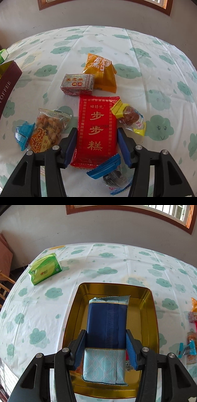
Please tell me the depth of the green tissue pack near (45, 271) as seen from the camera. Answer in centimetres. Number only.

29.6

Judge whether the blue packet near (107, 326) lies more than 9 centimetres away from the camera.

yes

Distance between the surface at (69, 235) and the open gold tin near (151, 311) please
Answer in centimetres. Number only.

130.5

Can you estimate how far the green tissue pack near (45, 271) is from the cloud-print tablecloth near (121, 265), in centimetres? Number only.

29.1

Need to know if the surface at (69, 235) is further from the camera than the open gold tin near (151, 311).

yes

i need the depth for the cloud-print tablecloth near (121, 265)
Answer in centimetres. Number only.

32.8

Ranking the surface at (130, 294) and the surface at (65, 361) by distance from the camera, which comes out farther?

surface at (130, 294)

